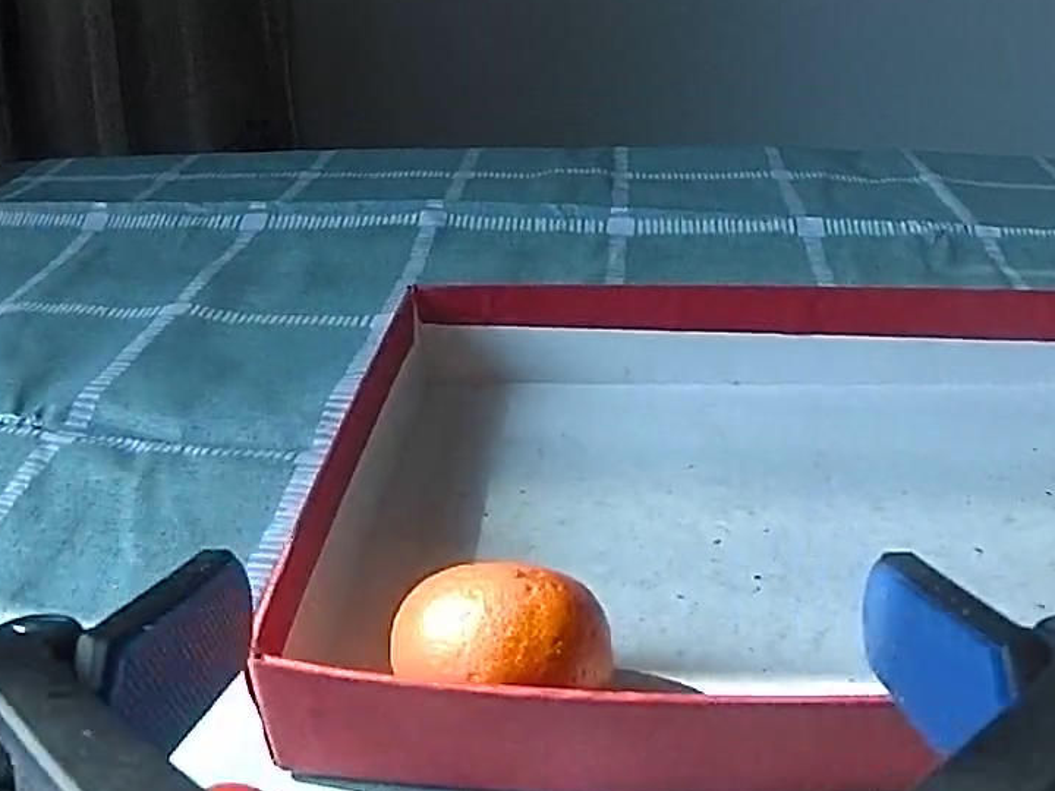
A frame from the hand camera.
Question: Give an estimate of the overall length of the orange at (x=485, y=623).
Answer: About 4.2 cm

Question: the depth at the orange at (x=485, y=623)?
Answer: About 20.0 cm

